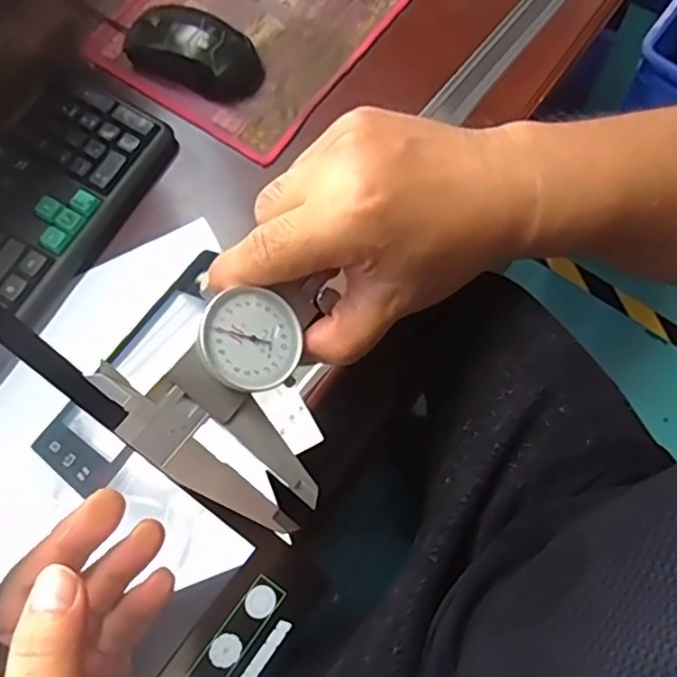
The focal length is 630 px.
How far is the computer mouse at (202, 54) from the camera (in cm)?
53.3
